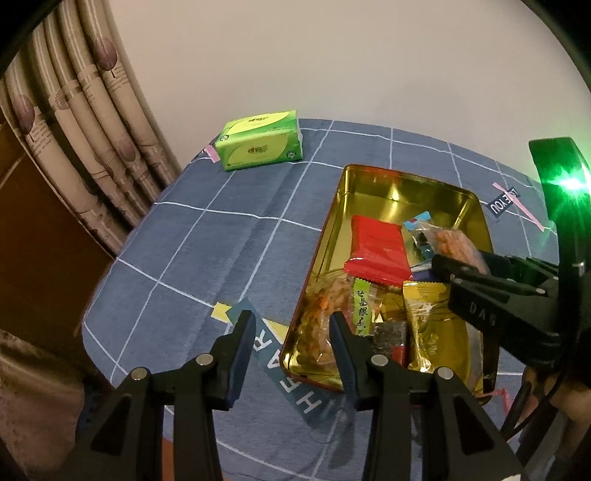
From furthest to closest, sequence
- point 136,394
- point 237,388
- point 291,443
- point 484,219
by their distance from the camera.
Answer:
1. point 484,219
2. point 291,443
3. point 237,388
4. point 136,394

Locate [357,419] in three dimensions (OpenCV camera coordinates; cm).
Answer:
(5.5, 13.8, 14.8)

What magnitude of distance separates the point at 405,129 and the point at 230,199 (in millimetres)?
374

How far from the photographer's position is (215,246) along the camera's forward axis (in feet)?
0.888

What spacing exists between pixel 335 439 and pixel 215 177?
1.307ft

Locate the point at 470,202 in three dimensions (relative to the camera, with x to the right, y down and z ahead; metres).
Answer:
(0.220, -0.065, 0.208)

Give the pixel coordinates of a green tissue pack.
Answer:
(260, 140)

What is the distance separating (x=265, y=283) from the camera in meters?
0.231

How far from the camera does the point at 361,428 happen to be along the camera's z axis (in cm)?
14.3

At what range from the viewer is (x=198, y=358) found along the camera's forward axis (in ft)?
0.242

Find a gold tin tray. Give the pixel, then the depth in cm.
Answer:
(406, 192), 25.2 cm

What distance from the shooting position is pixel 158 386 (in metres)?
0.062

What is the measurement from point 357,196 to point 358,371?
0.814 ft

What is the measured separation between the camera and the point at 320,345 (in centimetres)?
15.1

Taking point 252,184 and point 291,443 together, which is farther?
point 252,184

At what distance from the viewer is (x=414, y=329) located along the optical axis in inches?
5.51

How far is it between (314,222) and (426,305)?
0.160 meters

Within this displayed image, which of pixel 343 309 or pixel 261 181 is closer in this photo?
pixel 343 309

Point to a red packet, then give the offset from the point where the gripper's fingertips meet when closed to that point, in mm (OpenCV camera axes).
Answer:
[378,251], offset (75, -38, 55)

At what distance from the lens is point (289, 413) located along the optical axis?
0.159 meters

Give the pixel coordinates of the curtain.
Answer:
[92, 121]
